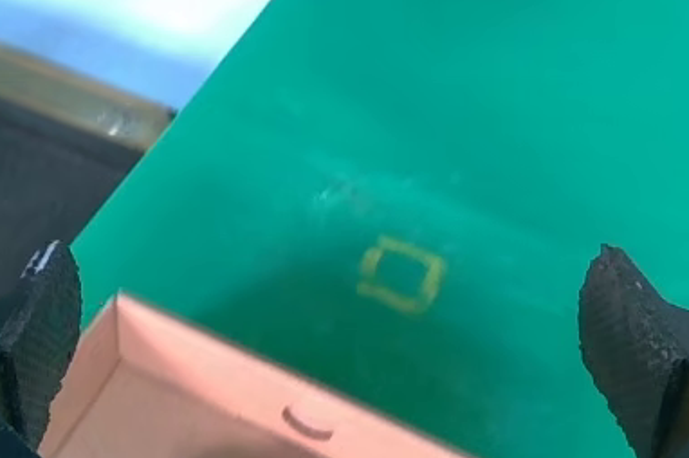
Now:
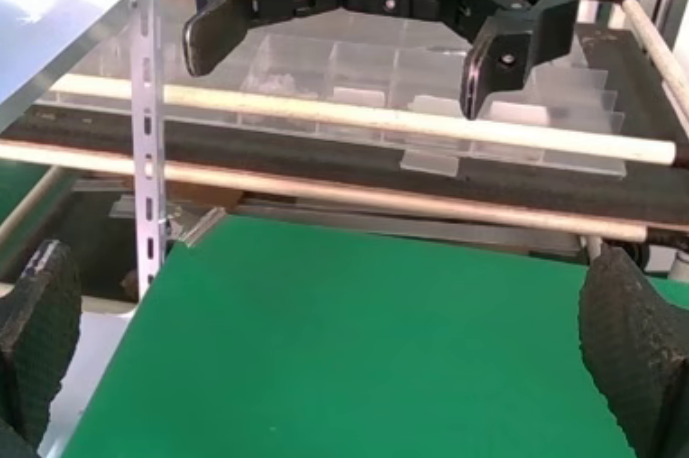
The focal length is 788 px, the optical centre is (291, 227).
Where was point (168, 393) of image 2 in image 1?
[343, 36]
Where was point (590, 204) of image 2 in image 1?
out of view
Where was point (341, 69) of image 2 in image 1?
out of view
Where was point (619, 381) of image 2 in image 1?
on the gripper
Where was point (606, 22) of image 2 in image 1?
out of view
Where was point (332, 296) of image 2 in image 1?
out of view
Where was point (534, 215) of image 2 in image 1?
out of view
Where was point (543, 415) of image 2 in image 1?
out of view
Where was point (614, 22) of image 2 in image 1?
out of view
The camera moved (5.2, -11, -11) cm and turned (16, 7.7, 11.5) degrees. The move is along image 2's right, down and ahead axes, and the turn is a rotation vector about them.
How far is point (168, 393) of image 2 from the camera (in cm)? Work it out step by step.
Same point in image 1: (343, 36)
Lens distortion: small
With the camera's turn undone = (343, 36) rotated by (-16, -7.7, -11.5) degrees = (221, 263)
Parallax in y = 263 - 393 = -130 px
Pixels from centre = 263 - 227 = 36 px
Depth = (focal length × move down - pixels from centre × move ahead) / parallax = (788 × (-11) - 36 × (-11)) / (-130) = (-8668 - (-396)) / (-130) = -8272 / (-130) = 63.6 cm
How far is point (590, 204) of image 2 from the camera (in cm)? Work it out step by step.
Same point in image 1: out of view, so can't triangulate
Depth ≈ 98.5 cm
